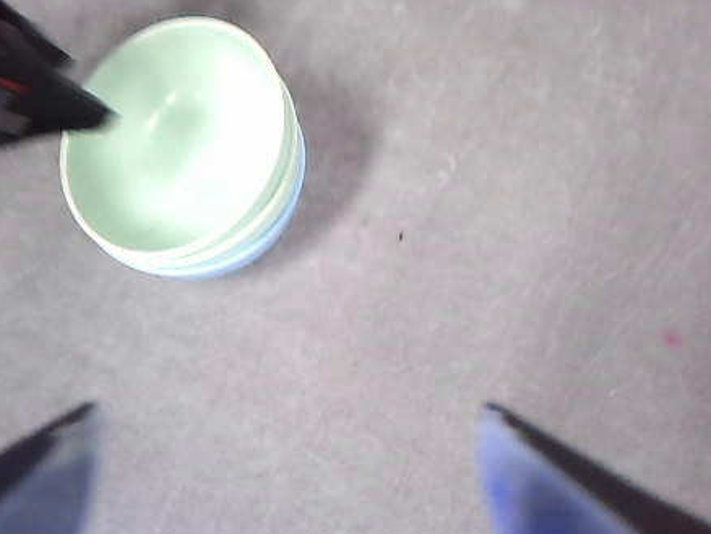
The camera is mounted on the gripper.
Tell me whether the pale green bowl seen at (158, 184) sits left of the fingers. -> yes
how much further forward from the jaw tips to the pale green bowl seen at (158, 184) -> Estimated 33.4 cm.
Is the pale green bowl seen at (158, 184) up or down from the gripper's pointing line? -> It's down in the gripper's frame.
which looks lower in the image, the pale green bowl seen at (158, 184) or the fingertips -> In the image, the fingertips appear lower than the pale green bowl seen at (158, 184).
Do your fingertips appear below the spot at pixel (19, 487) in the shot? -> No.
